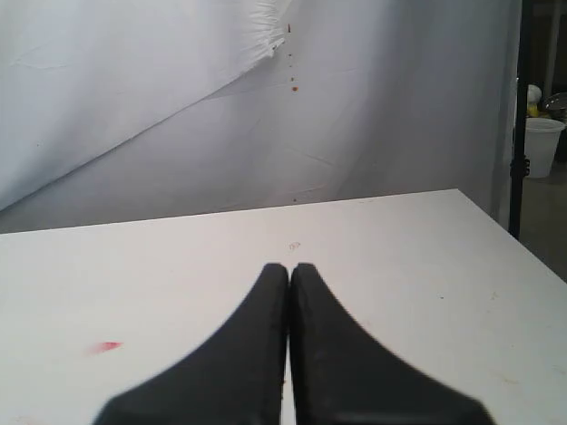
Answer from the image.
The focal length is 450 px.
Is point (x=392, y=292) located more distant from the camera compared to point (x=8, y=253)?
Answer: no
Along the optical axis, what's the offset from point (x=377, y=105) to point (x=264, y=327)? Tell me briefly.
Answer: My estimate is -95.1 cm.
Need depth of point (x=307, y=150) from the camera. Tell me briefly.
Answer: Roughly 105.9 cm.
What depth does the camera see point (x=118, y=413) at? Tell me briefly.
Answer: Estimated at 5.3 cm.
